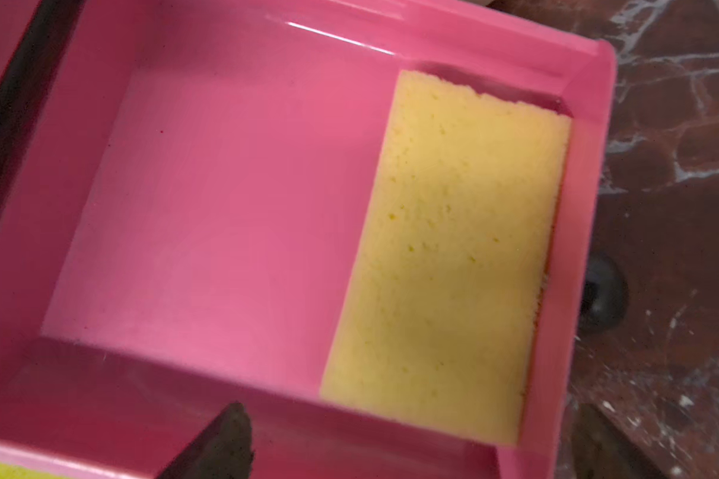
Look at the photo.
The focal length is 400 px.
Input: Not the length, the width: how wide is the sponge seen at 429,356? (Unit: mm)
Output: My estimate is 68 millimetres.
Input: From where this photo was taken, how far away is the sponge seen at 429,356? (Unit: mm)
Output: Roughly 142 millimetres from the viewpoint.
